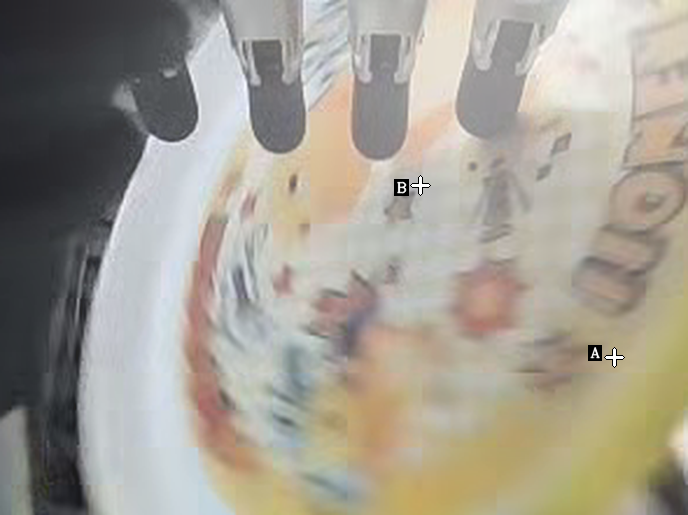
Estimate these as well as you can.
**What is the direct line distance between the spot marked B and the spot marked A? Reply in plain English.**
Around 68 mm, point to point.

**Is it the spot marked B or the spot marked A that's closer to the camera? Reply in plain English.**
It's the spot marked A.

